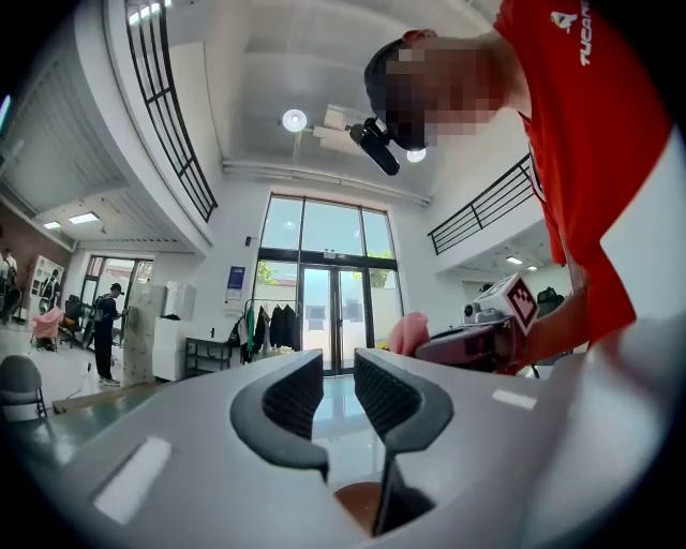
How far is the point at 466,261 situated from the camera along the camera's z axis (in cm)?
385.2

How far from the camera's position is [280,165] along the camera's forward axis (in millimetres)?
3677

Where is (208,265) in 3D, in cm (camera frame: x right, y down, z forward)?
(-270.8, -13.6, 284.4)

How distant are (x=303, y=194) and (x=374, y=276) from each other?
3.082 m

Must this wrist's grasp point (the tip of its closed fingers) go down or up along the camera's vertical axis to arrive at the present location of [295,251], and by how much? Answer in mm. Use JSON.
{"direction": "up", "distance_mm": 545}

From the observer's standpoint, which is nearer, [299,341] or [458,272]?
[299,341]

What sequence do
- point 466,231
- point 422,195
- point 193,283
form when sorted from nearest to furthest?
point 193,283 < point 466,231 < point 422,195

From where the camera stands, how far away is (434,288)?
4.394 m

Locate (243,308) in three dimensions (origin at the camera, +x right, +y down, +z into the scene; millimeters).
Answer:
(-1804, 695, 2796)

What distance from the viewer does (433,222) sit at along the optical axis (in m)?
4.955

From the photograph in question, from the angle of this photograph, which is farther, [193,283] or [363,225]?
[363,225]

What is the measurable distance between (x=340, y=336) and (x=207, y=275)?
311.1 centimetres

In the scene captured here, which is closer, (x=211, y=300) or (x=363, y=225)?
(x=211, y=300)

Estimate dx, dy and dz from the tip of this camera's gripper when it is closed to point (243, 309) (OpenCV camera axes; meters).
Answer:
(-1.809, 0.661, 2.678)

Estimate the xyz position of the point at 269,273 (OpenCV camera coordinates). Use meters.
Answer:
(-1.550, 0.046, 3.477)

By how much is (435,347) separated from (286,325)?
119.57 inches

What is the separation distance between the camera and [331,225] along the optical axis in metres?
4.420

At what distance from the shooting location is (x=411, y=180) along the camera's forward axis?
16.430ft

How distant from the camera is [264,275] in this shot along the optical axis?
11.269 ft

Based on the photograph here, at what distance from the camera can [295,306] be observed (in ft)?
11.004

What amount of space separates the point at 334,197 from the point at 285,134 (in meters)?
2.309

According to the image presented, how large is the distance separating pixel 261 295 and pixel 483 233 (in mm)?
5475

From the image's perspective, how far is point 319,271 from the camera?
3.864 m

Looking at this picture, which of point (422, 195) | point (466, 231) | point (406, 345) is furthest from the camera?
point (422, 195)

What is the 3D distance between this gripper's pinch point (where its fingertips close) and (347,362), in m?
3.739

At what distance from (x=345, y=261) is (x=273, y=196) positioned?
108.25 inches

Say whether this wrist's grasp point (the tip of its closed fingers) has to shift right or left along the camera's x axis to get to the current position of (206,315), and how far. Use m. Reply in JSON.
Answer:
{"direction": "left", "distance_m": 2.522}
